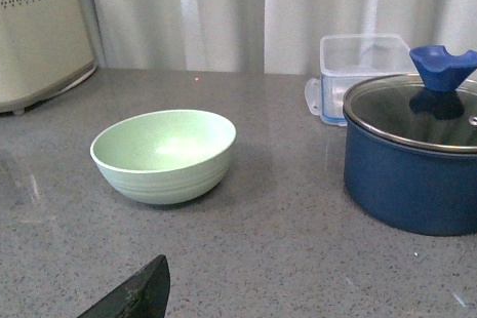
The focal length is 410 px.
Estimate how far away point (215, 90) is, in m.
0.662
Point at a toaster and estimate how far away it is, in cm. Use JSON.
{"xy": [30, 47], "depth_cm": 56.2}
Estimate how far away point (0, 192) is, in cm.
40.7
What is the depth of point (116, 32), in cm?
72.0
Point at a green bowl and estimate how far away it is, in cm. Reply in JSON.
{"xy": [164, 157], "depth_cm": 43.2}
